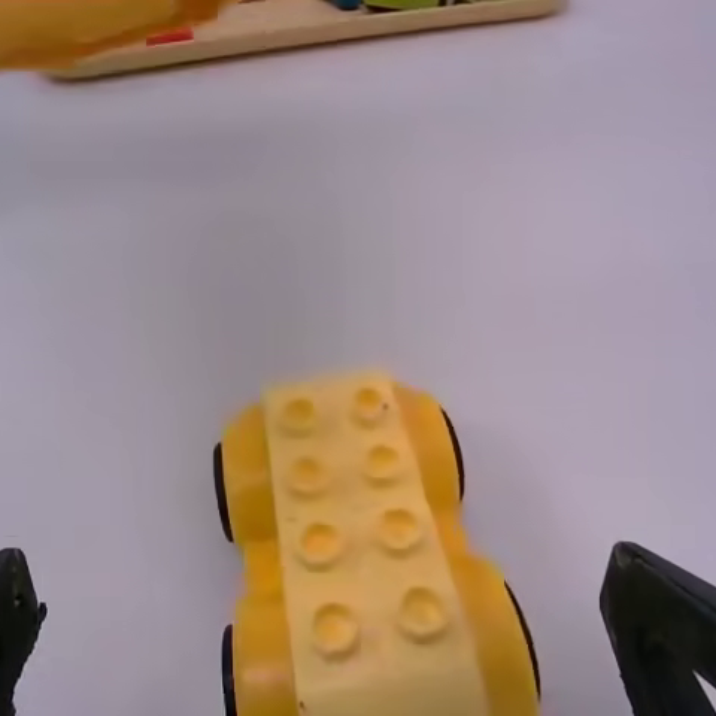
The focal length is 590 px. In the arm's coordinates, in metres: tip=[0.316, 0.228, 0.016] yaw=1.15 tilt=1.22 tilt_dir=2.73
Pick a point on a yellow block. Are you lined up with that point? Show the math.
Yellow block: at (381, 637)
Where the gripper would land, going straight down: (324, 619)
Gap right in the image ≈ 0.010 m
Gap up in the image ≈ -0.003 m
Image right, in the arm's axes = (cos(yaw), sin(yaw)) = (cos(1.15), sin(1.15)) = (0.408, 0.913)
Image up, in the arm's axes = (-sin(yaw), cos(yaw)) = (-0.913, 0.408)
Move = gap right · image right + gap up · image up = 0.010 · (0.408, 0.913) + (-0.003) · (-0.913, 0.408) = (0.007, 0.008) m
New position = tip + move = (0.316, 0.228) + (0.007, 0.008) = (0.323, 0.236) m
Distance to move = √(0.007² + 0.008²) = 0.011 m
Lined up (within 0.02 m)? 0.011 < 0.02, so yes
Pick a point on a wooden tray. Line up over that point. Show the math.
Wooden tray: at (248, 29)
Where the gripper would land, going straight down: (324, 619)
Gap right in the image ≈ -0.050 m
Gap up in the image ≈ 0.421 m
Image right, in the arm's axes = (cos(yaw), sin(yaw)) = (cos(1.15), sin(1.15)) = (0.408, 0.913)
Image up, in the arm's axes = (-sin(yaw), cos(yaw)) = (-0.913, 0.408)
Move = gap right · image right + gap up · image up = -0.050 · (0.408, 0.913) + 0.421 · (-0.913, 0.408) = (-0.405, 0.126) m
New position = tip + move = (0.316, 0.228) + (-0.405, 0.126) = (-0.089, 0.354) m
Distance to move = √((-0.405)² + 0.126²) = 0.424 m
Already lined up (within 0.02 m)? 0.424 ≥ 0.02, so no
